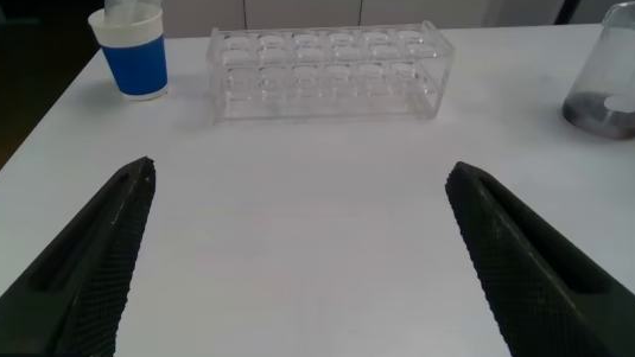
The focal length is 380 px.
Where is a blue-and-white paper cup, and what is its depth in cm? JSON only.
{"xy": [131, 43], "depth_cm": 40.1}
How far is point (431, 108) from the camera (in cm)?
40.2
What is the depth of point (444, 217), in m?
0.30
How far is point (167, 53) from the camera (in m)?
0.56
